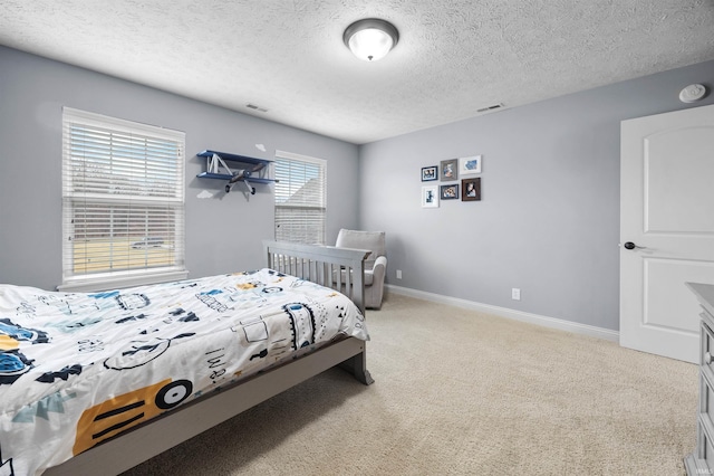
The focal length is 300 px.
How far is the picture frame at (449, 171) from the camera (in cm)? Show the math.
Endpoints: (448, 159), (448, 181)
Physical span ≈ 28.6 cm
Span in the image = 181 − 159 = 22 px
Distance from the camera = focal length × physical span ÷ span in the image = 300 × 28.6 ÷ 22 = 390.0 cm
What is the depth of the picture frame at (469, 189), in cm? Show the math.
Endpoints: (470, 177), (470, 201)
Physical span ≈ 29.2 cm
Span in the image = 201 − 177 = 24 px
Distance from the camera = focal length × physical span ÷ span in the image = 300 × 29.2 ÷ 24 = 365.0 cm
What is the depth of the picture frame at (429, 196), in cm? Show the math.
Endpoints: (430, 185), (430, 207)
Physical span ≈ 30.1 cm
Span in the image = 207 − 185 = 22 px
Distance from the camera = focal length × physical span ÷ span in the image = 300 × 30.1 ÷ 22 = 410.5 cm
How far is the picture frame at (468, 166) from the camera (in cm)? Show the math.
Endpoints: (458, 165), (481, 165)
Physical span ≈ 29.1 cm
Span in the image = 481 − 458 = 23 px
Distance from the camera = focal length × physical span ÷ span in the image = 300 × 29.1 ÷ 23 = 379.6 cm
